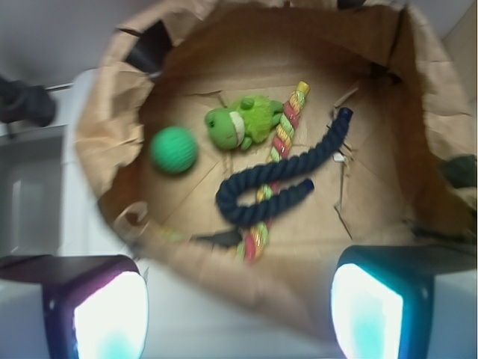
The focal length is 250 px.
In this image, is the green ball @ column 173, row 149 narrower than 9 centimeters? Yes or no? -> yes
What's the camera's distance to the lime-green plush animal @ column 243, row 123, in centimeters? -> 20.9
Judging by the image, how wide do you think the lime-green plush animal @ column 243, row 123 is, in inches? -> 1.6
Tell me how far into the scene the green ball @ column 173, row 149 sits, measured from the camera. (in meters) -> 0.208
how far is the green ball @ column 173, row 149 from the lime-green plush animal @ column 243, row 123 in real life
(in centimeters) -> 6.3
